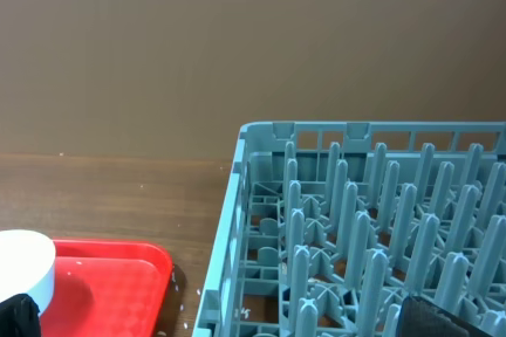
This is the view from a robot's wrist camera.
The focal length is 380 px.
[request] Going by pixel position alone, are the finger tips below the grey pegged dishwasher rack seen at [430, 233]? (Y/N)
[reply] Y
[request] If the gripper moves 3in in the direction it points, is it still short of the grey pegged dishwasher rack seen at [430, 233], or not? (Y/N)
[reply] Y
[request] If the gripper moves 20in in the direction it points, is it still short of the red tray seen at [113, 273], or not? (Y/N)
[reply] N
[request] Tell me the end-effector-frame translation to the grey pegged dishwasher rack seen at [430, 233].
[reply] 0.168m right / 0.096m down / 0.184m forward
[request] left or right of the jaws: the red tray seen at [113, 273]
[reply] left
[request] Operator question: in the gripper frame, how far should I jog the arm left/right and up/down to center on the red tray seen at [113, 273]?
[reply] 0.110m left / 0.186m down
